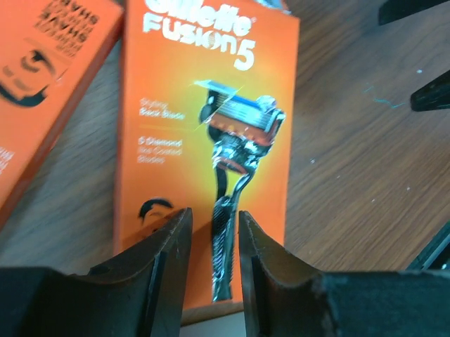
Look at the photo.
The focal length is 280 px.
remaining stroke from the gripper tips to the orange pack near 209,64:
0.062 metres.
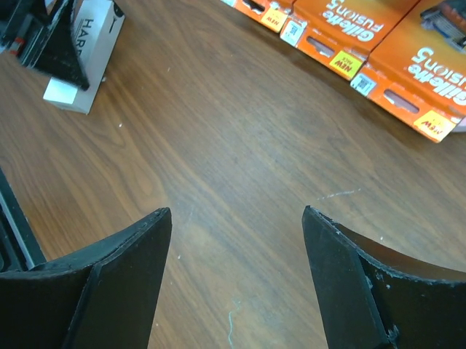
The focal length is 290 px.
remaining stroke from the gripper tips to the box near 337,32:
0.213 metres.
